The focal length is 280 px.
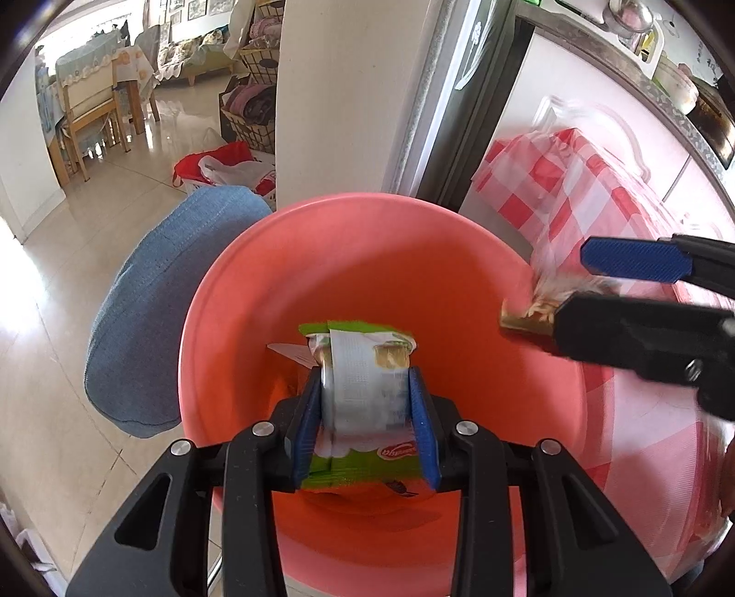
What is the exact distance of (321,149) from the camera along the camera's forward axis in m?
0.333

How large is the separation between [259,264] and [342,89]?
0.246 m

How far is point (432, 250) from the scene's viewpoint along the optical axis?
0.656 ft

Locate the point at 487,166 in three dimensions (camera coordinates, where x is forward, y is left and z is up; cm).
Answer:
(47.9, -23.3, 27.0)

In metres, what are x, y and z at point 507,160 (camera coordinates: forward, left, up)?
(0.438, -0.259, 0.268)

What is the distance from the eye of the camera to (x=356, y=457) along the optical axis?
0.312 ft

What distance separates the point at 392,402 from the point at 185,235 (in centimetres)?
19.1

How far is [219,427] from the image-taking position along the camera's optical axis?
100 millimetres

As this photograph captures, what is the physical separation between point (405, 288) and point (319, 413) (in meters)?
0.150

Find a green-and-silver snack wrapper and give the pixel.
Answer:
[363, 385]

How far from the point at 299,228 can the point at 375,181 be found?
0.175 meters

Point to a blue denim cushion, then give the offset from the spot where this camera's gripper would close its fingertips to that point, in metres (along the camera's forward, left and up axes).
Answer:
(165, 312), offset (0.038, 0.150, 0.028)

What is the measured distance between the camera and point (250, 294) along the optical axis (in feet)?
0.504

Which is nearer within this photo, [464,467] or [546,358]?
[464,467]

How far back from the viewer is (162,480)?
4.8 cm

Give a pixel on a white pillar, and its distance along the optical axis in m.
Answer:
(331, 91), 0.264 m

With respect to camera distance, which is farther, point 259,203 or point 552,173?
point 552,173

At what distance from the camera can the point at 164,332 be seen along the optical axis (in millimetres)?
169

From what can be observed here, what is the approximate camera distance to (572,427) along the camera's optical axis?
0.356 feet

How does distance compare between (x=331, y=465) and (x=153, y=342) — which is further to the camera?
(x=153, y=342)
